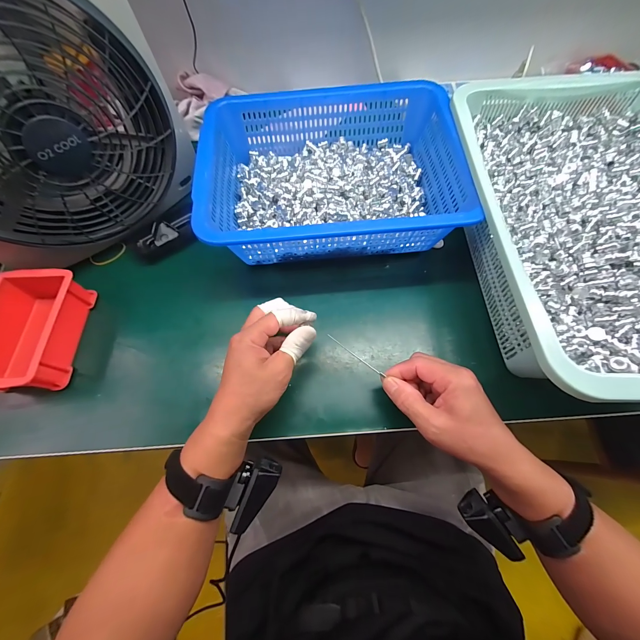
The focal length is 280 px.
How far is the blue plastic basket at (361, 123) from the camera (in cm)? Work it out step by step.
Endpoints: (191, 186), (468, 164)
Real span ≈ 39.1 cm
Apparent span = sqrt((468 - 191)^2 + (186 - 164)^2) = 278 px
Depth = focal length * real span / apparent span = 280 * 39.1 / 278 = 39.4 cm
